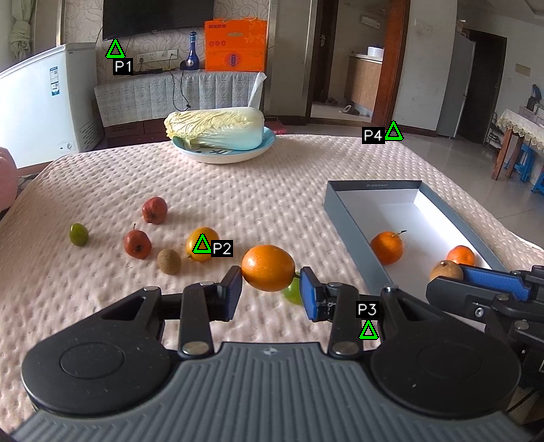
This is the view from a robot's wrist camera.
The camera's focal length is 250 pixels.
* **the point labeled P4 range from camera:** 99.9 inches.
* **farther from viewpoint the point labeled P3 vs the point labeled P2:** The point labeled P2.
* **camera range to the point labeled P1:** 57.4 inches.
